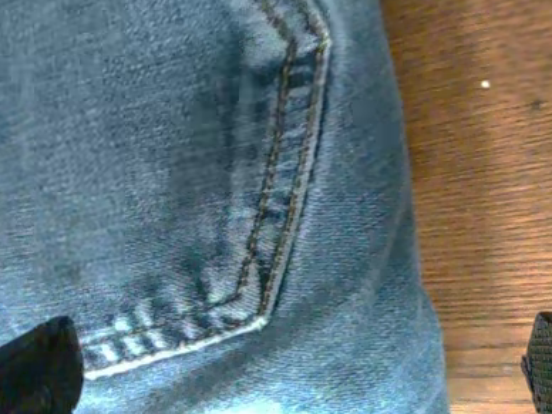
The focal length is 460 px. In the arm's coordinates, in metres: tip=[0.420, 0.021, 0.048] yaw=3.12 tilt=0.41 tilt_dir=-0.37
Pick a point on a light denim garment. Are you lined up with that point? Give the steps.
Light denim garment: pixel (131, 168)
Spot straight below the gripper: (319, 316)
Offset right in the picture ≈ -0.046 m
Offset up in the picture ≈ 0.030 m
Picture right, in the arm's axes = (cos(yaw), sin(yaw)) = (cos(3.12), sin(3.12)) = (-1.000, 0.022)
Picture up, in the arm's axes = (-sin(yaw), cos(yaw)) = (-0.022, -1.000)
Move = offset right × picture right + offset up × picture up = -0.046 × (-1.000, 0.022) + 0.030 × (-0.022, -1.000) = (0.045, -0.031) m
New position = tip + move = (0.420, 0.021) + (0.045, -0.031) = (0.465, -0.010) m
Distance to move = √(0.045² + (-0.031)²) = 0.055 m
Lined up (within 0.02 m)? 0.055 ≥ 0.02, so no
